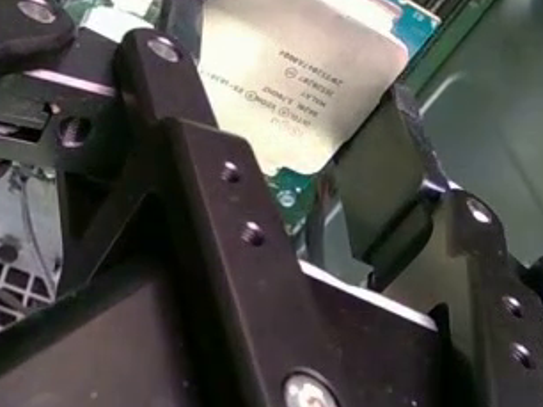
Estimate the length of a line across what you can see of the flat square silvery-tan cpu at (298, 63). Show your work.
Real span ≈ 4.2 cm
Edge pixels: (205, 7), (372, 108)
Span in the image = √((372 - 205)² + (108 - 7)²) = 195 px
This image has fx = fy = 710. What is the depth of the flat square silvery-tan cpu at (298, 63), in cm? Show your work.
Depth = focal length × real span / span in the image = 710 × 4.2 / 195 = 15.3 cm
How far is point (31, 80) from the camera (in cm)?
10.2
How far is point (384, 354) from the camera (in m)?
0.087
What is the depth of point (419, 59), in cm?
26.4
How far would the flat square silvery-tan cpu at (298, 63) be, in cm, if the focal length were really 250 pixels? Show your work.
Depth = focal length × real span / span in the image = 250 × 4.2 / 195 = 5.4 cm
